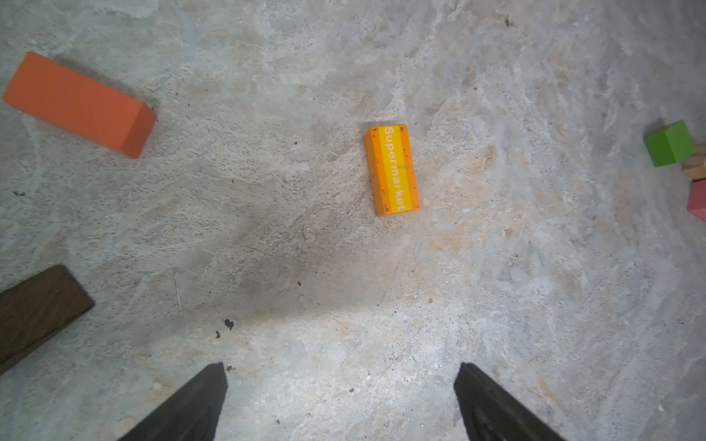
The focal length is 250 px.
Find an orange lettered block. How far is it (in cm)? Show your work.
Pixel: (392, 170)
Edge pixels: (385, 126), (399, 213)
Span in pixels = √((399 - 385)² + (213 - 126)²) = 88 px
True span ≈ 5.8 cm
Distance = focal length × true span / span in pixels = 250 × 5.8 / 88 = 16.5 cm
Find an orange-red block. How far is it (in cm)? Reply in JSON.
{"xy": [80, 103], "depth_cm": 13.8}
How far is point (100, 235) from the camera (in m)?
0.148
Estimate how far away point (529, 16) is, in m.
0.223
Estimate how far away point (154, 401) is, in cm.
14.7
